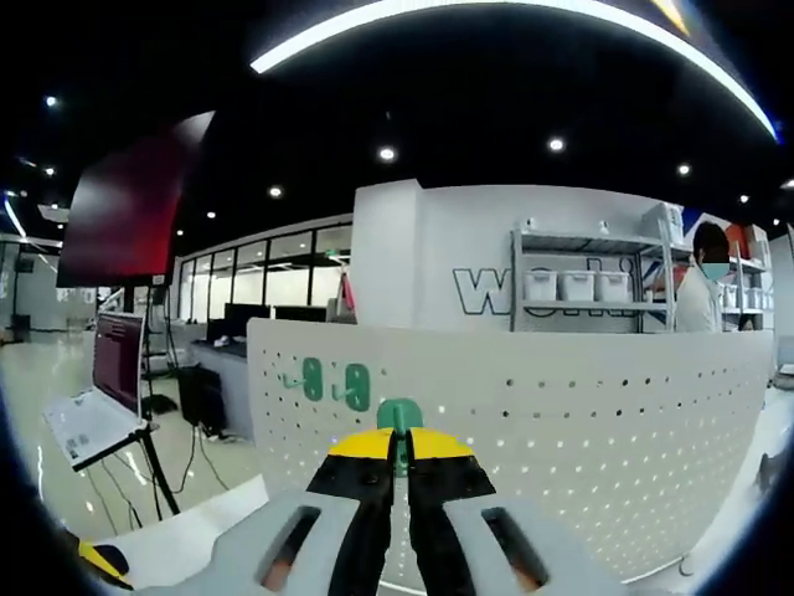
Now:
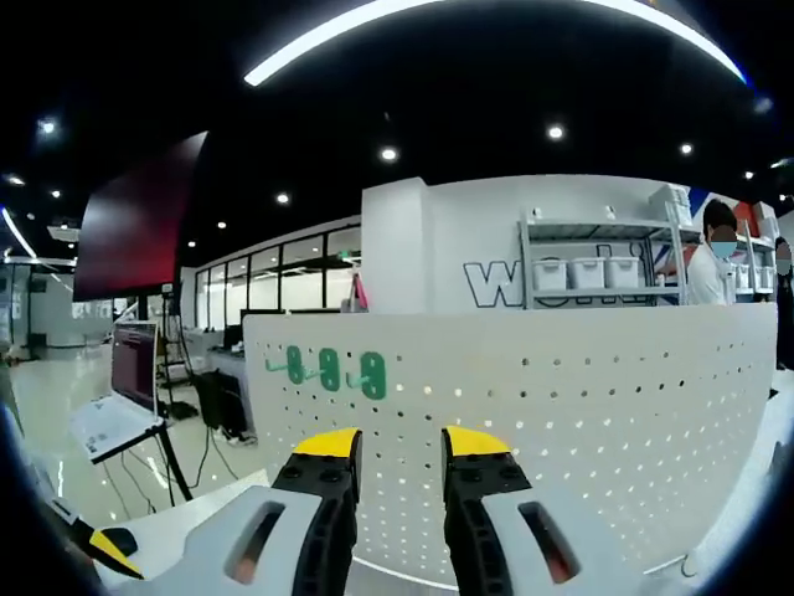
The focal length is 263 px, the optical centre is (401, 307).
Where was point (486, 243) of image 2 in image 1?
[478, 250]
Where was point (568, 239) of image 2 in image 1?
[560, 250]
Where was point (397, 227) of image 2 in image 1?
[389, 229]
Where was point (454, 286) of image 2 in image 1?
[443, 291]
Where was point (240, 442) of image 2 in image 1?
[219, 440]
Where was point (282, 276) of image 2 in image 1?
[268, 270]
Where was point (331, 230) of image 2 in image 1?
[321, 227]
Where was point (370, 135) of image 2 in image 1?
[369, 134]
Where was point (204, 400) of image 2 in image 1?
[184, 395]
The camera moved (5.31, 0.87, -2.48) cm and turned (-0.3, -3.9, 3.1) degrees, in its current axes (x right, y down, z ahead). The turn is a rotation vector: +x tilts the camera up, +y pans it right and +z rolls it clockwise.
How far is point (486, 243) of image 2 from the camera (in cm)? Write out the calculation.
In image 1: (478, 250)
Lens distortion: small
Corrected for the turn = (478, 250) rotated by (0.3, 3.9, -3.1) degrees = (495, 243)
Disparity in x = 495 - 486 = 9 px, too small to triangulate
Depth by eye ≈ 254.1 cm
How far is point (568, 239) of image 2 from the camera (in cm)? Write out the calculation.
In image 1: (560, 250)
Lens distortion: too large to triangulate
Depth by eye ≈ 208.8 cm
